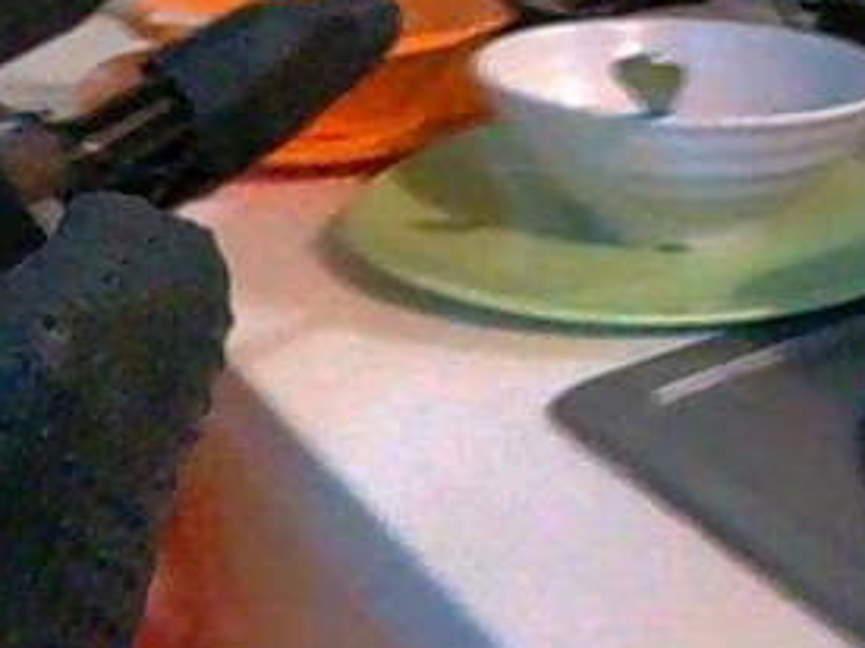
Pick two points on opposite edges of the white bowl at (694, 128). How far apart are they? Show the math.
Actual span ~ 12.6 cm
Edge pixels: (511, 128), (863, 128)
Span in pixels = 863 - 511 = 352 px
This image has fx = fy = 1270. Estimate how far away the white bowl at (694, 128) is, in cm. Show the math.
Distance = focal length * actual span / span in pixels = 1270 * 12.6 / 352 = 45.5 cm
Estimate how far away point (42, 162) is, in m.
0.22
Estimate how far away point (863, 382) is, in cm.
40.7
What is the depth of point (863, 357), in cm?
42.1
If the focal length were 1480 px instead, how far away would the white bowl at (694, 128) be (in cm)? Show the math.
Distance = focal length * actual span / span in pixels = 1480 * 12.6 / 352 = 53.0 cm
